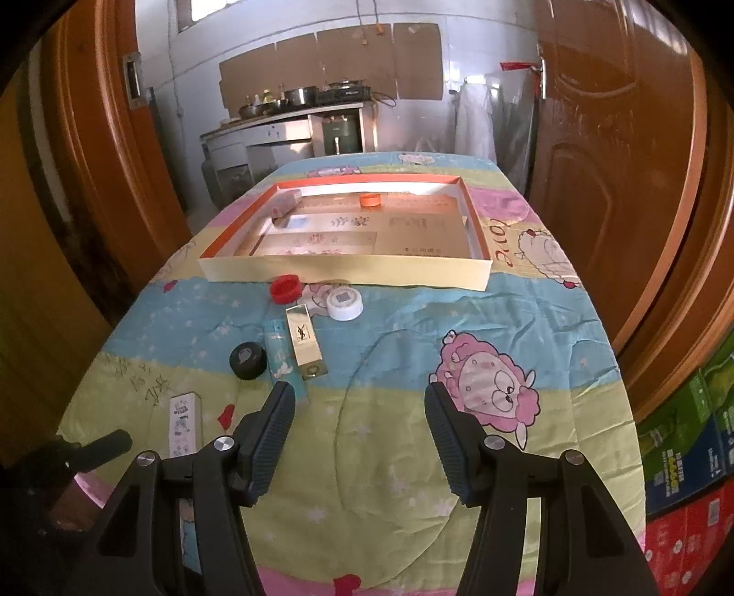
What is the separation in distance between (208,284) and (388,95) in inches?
82.07

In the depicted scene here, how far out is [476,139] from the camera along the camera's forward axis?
116.5 centimetres

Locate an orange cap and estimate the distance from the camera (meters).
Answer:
(369, 199), 0.362 meters

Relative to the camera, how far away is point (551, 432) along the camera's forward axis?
0.464 ft

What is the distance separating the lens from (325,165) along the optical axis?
1.933 ft

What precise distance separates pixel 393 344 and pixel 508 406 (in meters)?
0.095

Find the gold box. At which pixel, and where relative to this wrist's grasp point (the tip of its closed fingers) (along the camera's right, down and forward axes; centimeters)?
(304, 342), offset (-4.1, -1.6, 6.8)

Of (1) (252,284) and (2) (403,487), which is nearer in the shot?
(2) (403,487)

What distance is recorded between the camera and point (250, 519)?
0.405 feet

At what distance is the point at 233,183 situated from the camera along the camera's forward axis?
6.064 ft

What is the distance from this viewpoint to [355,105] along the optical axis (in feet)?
4.285

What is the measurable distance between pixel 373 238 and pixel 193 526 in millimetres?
315

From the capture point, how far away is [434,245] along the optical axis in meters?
0.290

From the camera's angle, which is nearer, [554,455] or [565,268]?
[554,455]

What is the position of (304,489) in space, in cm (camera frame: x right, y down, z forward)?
(-3.3, 10.1, 13.8)

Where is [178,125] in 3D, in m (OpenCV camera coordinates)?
(-1.766, -1.820, 1.839)

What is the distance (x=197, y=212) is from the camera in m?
2.303

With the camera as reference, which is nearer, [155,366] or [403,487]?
[403,487]
